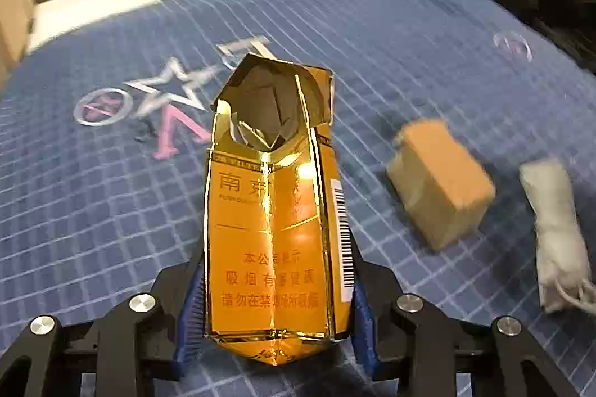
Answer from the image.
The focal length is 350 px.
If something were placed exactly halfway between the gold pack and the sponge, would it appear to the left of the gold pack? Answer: no
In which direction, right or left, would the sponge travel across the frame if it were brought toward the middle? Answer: left
